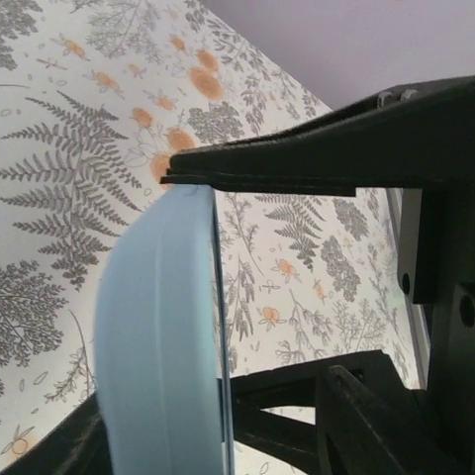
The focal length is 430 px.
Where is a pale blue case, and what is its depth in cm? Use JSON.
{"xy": [154, 324], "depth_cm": 6.3}
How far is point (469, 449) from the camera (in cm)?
10.6
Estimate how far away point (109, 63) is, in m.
0.373
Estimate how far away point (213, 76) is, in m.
0.468
